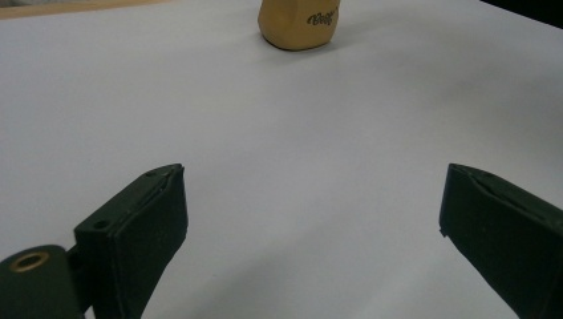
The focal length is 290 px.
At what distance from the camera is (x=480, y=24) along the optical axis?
1.403 ft

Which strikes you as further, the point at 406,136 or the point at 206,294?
the point at 406,136

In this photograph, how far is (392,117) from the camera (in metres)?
0.238

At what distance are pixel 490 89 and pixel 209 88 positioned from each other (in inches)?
10.93

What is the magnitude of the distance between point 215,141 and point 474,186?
0.504ft

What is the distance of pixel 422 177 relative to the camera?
0.194 m

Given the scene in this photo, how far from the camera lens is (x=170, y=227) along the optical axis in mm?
80

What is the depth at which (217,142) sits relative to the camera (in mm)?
195

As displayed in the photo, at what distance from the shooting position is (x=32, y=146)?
175mm

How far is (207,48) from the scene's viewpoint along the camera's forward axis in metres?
0.287

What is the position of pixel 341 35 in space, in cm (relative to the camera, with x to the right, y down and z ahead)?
(7.2, -14.9, 34.5)

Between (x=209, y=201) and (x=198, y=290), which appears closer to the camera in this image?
(x=198, y=290)

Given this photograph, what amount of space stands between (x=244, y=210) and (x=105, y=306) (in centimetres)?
10.1

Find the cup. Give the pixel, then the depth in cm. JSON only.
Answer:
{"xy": [300, 23], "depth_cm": 27.7}

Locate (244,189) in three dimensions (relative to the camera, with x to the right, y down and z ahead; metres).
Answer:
(-0.022, 0.018, 0.171)

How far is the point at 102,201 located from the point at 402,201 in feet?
0.566

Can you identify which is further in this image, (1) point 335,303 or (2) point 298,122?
(2) point 298,122

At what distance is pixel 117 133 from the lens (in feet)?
0.628
